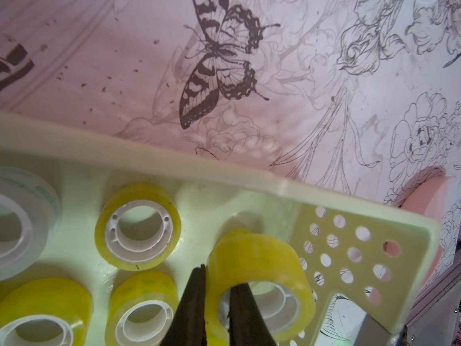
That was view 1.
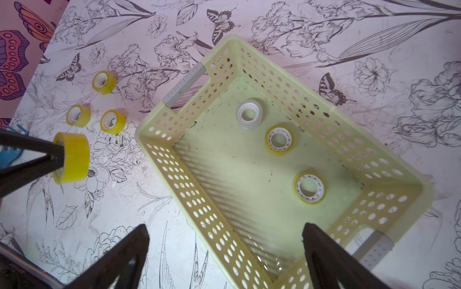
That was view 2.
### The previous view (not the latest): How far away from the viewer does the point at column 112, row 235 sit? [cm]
10.6

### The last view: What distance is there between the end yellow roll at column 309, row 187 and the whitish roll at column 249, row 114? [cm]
14.7

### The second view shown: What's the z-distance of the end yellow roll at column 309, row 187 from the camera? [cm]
24.9

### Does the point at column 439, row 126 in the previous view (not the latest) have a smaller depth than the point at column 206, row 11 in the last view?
yes

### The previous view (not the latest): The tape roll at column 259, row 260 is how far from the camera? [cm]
8.0

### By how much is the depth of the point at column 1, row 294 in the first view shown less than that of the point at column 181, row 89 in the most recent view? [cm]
14.3

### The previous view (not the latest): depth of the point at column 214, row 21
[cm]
11.0

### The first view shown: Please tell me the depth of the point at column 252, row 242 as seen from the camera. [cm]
8.6

